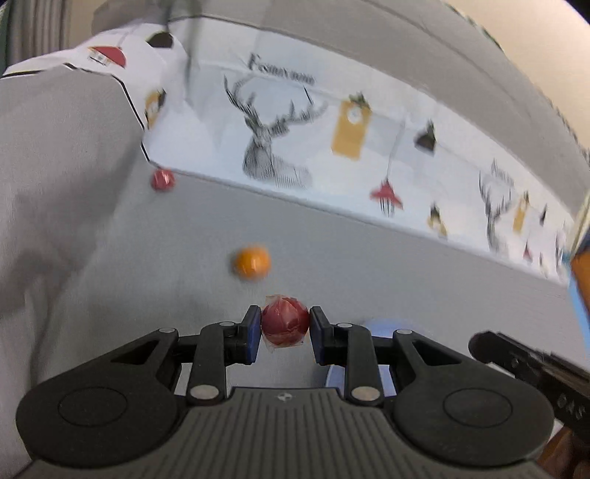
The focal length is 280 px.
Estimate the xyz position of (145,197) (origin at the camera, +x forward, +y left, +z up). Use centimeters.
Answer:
(33.8, 19.5, 6.7)

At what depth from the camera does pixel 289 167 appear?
466 mm

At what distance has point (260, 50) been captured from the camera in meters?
0.391

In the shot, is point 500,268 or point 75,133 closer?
point 75,133

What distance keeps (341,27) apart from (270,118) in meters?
0.228

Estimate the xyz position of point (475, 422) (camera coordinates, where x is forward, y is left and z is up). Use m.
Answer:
(0.041, -0.043, -0.040)

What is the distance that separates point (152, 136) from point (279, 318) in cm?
36.7

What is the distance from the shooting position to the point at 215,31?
356 mm

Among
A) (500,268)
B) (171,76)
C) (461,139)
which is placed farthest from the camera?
(500,268)

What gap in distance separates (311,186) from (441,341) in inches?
13.10

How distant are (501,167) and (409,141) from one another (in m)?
0.320

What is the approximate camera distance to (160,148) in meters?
0.384

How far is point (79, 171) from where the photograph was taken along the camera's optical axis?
20.0cm

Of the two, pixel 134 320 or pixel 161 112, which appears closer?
pixel 134 320

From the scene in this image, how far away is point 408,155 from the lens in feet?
1.659

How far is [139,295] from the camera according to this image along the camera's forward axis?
26.0 centimetres

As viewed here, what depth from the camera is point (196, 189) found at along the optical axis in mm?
380

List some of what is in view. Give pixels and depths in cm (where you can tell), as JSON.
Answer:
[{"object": "orange fruit", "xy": [252, 262], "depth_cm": 30.2}, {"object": "white cloth", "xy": [295, 133], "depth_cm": 46.8}, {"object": "grey cushion", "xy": [55, 166]}, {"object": "round red wrapped fruit", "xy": [285, 321], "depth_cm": 13.7}, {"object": "orange-and-blue box", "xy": [581, 273]}]
